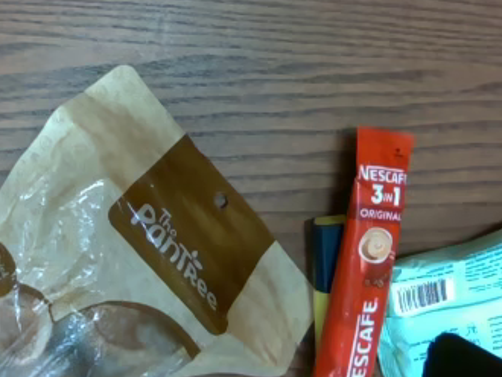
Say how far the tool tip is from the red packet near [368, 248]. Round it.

15 cm

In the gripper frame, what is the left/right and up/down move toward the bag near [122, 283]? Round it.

left by 3 cm, down by 6 cm

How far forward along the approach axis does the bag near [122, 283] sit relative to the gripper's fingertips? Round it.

10 cm

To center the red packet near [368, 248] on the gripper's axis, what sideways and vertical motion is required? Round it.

right by 8 cm, down by 5 cm

